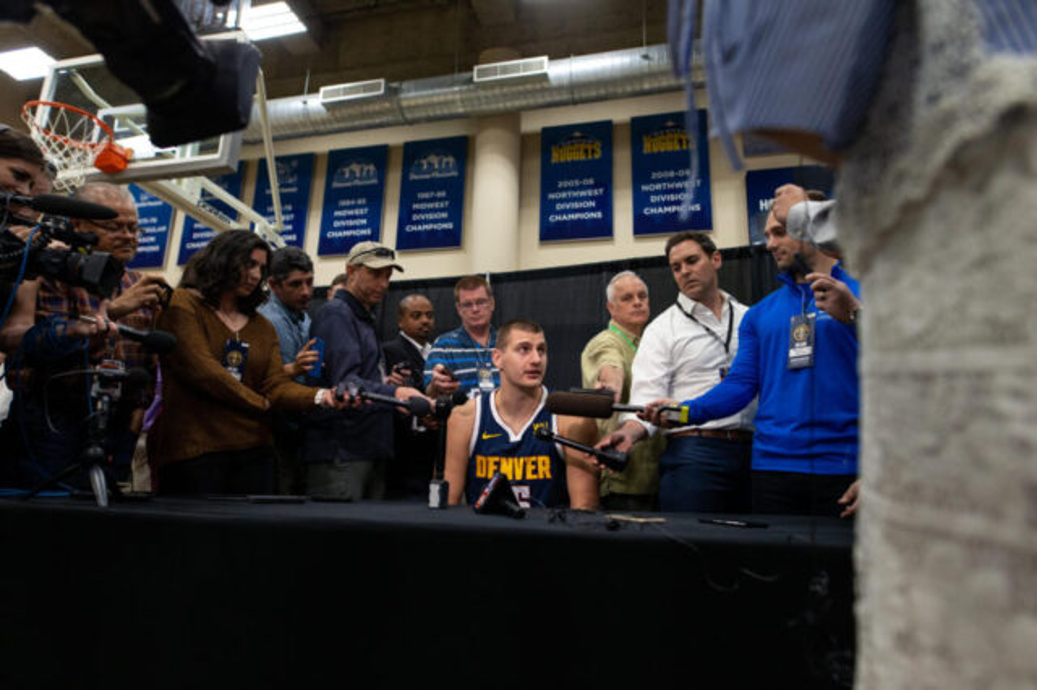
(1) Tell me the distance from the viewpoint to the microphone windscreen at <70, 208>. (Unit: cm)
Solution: 146.2 cm
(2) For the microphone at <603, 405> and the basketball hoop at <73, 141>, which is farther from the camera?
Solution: the basketball hoop
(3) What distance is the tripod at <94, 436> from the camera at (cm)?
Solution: 165.9 cm
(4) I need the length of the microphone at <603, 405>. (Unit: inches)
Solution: 14.9 in
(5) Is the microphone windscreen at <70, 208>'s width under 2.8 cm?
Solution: no
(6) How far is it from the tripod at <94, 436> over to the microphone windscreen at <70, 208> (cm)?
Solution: 56.4 cm
